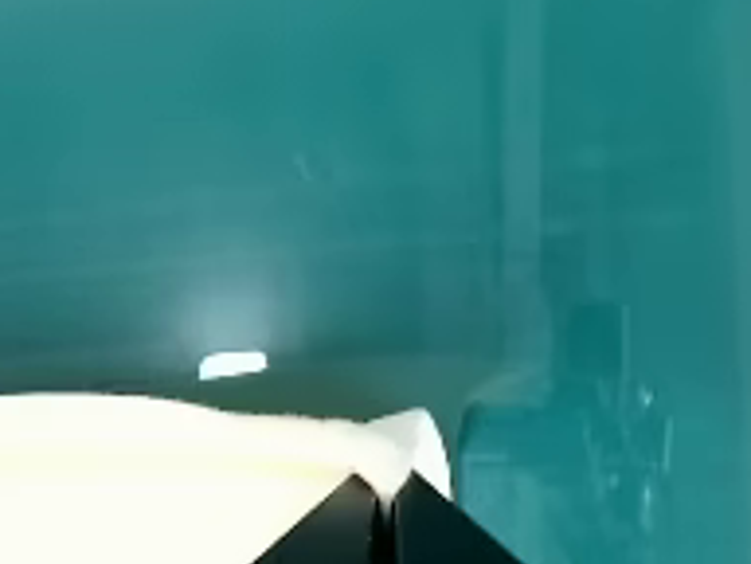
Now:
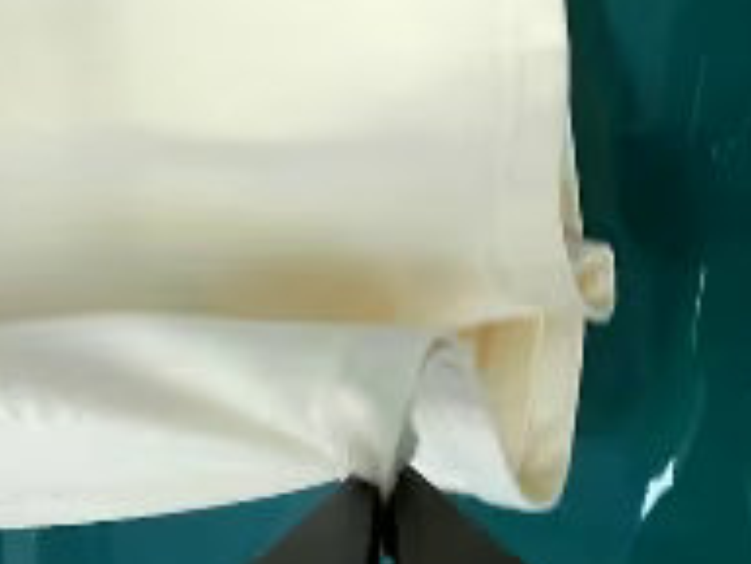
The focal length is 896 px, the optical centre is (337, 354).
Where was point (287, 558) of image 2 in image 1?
on the gripper
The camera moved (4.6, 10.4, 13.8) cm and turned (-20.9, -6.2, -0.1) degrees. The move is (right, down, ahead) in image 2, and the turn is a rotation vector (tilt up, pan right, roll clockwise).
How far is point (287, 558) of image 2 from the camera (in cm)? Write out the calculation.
Same point in image 1: it moves with the camera, so can't triangulate
Depth by eye: about 12.3 cm
